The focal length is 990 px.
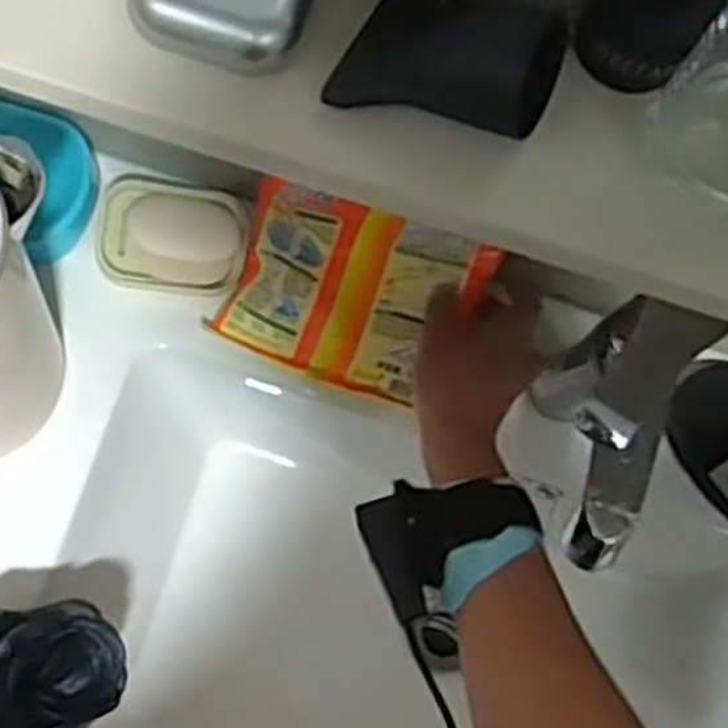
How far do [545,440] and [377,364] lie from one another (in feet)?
0.454

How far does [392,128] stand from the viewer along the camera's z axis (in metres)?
0.403

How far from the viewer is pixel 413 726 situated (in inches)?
28.99

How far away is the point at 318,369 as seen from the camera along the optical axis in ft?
2.257

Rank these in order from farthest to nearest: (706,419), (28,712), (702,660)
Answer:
(702,660) > (706,419) > (28,712)

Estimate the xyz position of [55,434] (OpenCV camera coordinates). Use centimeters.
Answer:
(-21.7, 5.0, 67.4)

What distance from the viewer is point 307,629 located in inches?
29.91

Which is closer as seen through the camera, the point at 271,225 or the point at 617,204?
the point at 617,204

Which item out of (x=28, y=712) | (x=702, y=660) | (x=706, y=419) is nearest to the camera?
(x=28, y=712)

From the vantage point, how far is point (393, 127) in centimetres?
40.2

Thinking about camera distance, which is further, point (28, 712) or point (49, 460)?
point (49, 460)

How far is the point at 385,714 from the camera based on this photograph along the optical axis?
74.1 centimetres

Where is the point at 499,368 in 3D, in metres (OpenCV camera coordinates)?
(0.077, 0.003, 0.609)

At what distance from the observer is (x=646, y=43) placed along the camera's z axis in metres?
0.406

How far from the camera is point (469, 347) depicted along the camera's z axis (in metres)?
0.596

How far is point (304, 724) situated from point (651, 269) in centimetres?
47.9

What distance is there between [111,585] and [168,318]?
0.661ft

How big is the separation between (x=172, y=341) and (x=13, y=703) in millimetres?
281

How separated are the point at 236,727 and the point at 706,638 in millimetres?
392

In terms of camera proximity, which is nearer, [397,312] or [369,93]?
[369,93]

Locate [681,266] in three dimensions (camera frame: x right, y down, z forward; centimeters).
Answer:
(12.0, -3.8, 41.1)

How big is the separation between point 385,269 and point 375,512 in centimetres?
20.0

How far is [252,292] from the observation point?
68.1cm
